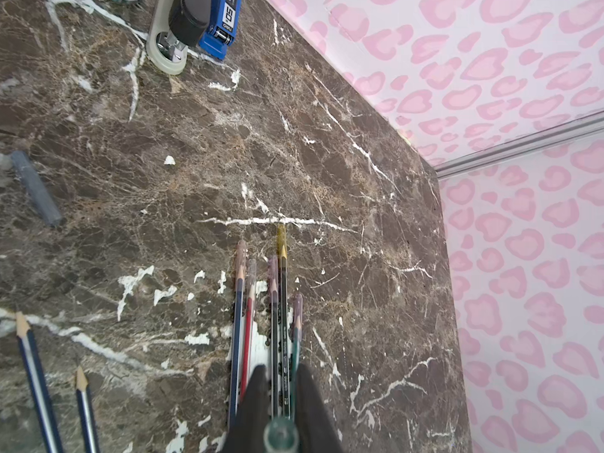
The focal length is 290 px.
Question: Assess if pixel (x=404, y=236) is at a larger distance from the camera than the loose grey cap @ (x=35, y=187). Yes or no?
Answer: Yes

Question: For this photo, is pixel (x=200, y=67) or pixel (x=404, y=298) closer to the camera?
Answer: pixel (x=200, y=67)

Question: What's the z-distance of pixel (x=213, y=198) from the camera? (Unit: millimeters) A rough figure will do.
Answer: 281

Question: Let me know the depth of pixel (x=268, y=347). (Unit: millimeters) A rough figure will do.
Answer: 303

Question: Which is further off, pixel (x=434, y=361) or pixel (x=388, y=328)?
Answer: pixel (x=434, y=361)

